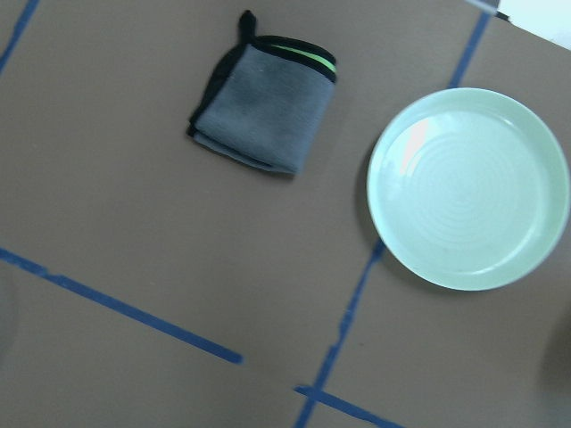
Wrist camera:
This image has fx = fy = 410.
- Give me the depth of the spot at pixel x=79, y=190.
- approximately 37.7 cm
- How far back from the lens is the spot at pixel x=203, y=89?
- approximately 38.8 cm
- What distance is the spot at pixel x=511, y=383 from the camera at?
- approximately 37.8 cm
